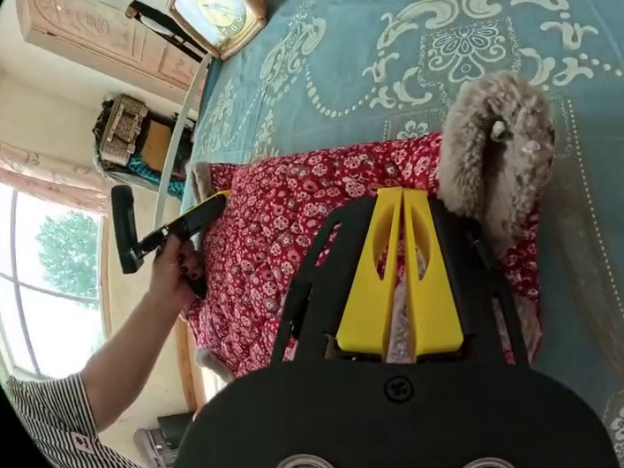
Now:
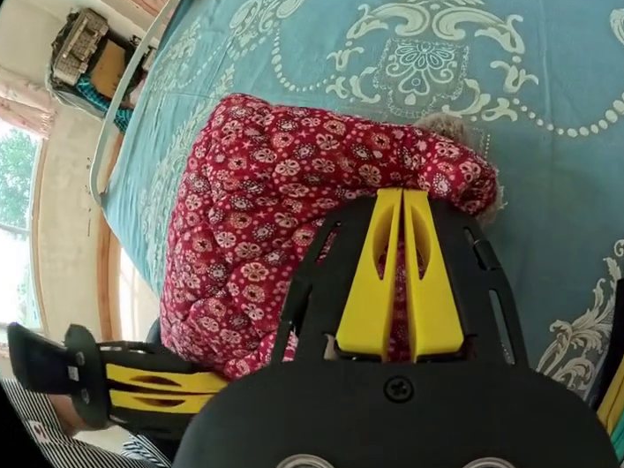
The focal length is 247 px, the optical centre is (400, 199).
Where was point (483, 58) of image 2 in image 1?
[529, 25]
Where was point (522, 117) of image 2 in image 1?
[598, 71]
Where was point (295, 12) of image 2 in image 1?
[319, 45]
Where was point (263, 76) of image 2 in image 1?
[302, 111]
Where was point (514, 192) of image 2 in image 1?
[619, 156]
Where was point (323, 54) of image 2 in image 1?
[357, 72]
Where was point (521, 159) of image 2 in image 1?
[614, 118]
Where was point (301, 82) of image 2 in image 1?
[342, 106]
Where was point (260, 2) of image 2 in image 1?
[284, 47]
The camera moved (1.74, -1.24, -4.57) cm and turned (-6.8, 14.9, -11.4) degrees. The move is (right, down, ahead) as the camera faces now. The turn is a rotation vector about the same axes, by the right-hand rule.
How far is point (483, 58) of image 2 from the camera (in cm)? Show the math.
Same point in image 1: (529, 25)
Lens distortion: too large to triangulate
Depth by eye: about 24.3 cm
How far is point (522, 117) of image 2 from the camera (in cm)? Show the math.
Same point in image 1: (598, 71)
Lens distortion: too large to triangulate
Depth by eye: about 22.3 cm
